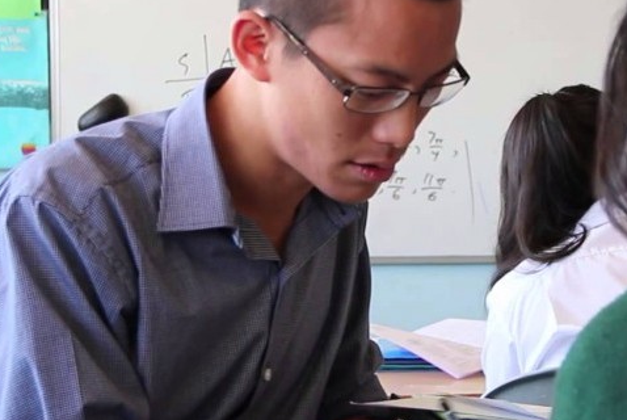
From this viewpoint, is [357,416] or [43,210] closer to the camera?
[43,210]

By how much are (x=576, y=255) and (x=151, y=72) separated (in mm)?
1741

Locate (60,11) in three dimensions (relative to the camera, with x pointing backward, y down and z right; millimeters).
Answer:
(-3281, -554, -704)

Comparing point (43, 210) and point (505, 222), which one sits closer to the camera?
point (43, 210)

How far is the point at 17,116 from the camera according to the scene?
10.7 feet

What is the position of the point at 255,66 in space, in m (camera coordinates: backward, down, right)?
(-1.31, -0.16, -0.07)

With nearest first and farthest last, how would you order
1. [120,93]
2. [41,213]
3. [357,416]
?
1. [41,213]
2. [357,416]
3. [120,93]

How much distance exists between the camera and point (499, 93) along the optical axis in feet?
11.1

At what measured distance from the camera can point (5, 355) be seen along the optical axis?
1.14 m

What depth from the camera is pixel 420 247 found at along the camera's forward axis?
11.1ft

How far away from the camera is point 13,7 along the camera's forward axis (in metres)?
3.27

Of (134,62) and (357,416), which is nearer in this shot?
(357,416)

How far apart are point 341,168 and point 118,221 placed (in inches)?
9.8

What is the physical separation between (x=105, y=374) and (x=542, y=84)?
8.16ft

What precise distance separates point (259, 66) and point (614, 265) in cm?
81

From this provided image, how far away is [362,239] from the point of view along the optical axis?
157 centimetres

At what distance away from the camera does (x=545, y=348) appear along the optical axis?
1805 mm

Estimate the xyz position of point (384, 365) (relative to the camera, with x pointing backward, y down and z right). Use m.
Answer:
(-2.42, 0.33, 0.15)

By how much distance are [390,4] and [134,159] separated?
0.33 m

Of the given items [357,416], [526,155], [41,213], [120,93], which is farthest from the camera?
[120,93]

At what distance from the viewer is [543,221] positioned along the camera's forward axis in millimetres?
2012

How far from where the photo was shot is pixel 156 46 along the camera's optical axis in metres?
3.31

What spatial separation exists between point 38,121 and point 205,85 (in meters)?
1.99
